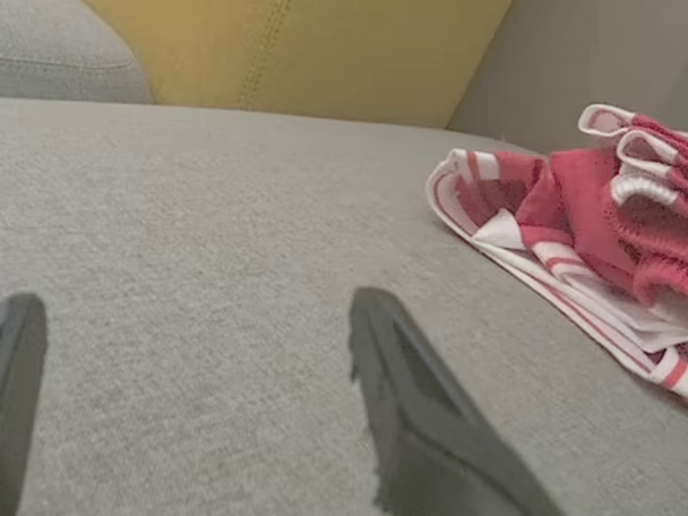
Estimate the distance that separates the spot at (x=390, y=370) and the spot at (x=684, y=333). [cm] Around 24.8cm.
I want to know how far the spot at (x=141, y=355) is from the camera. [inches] Approximately 7.5in.
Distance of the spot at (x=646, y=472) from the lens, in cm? The camera is 25.1cm from the spot at (x=646, y=472).
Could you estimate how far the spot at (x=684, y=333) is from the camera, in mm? 310mm.
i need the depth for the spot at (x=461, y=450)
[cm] About 8.1cm.
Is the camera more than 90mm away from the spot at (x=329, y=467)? yes
